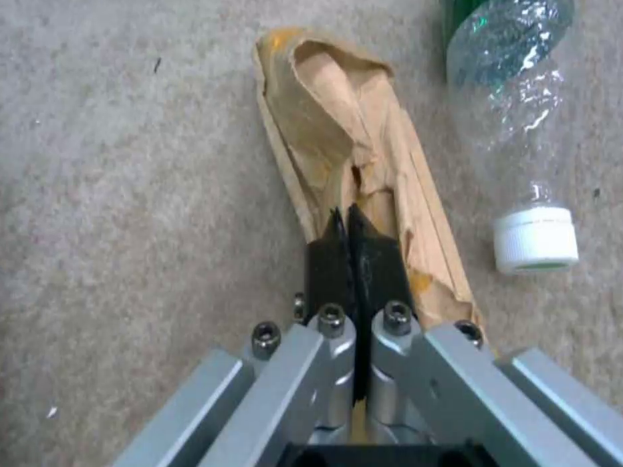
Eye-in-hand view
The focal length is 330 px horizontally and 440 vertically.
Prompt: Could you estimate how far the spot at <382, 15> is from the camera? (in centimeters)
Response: It's about 21.8 centimeters away.

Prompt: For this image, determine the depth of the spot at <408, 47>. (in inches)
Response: The camera is 8.3 inches from the spot at <408, 47>.

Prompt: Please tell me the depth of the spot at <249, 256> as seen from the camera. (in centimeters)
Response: 17.2 centimeters.

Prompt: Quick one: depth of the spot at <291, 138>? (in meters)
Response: 0.156 meters.

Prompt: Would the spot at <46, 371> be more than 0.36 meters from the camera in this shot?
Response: No

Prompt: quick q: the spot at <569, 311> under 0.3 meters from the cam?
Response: Yes

